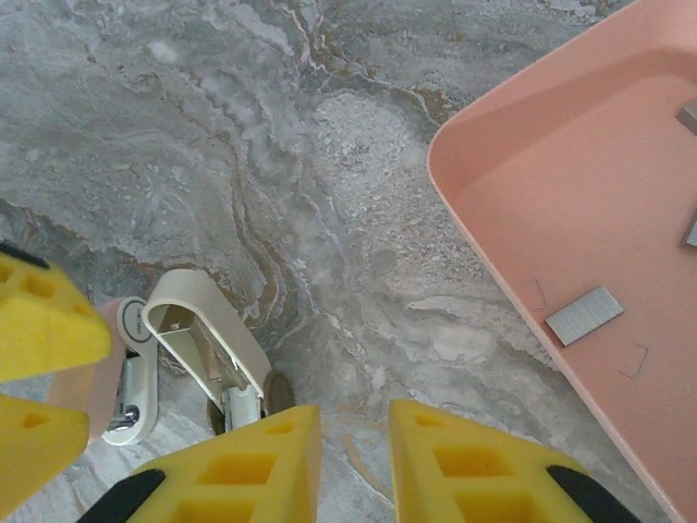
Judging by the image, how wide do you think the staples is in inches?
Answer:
0.5 inches
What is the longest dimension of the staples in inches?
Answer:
1.0 inches
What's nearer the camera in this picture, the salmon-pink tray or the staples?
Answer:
the staples
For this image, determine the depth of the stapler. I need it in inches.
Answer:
5.8 inches
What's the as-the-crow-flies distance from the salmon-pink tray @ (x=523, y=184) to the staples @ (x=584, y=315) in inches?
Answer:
2.4 inches
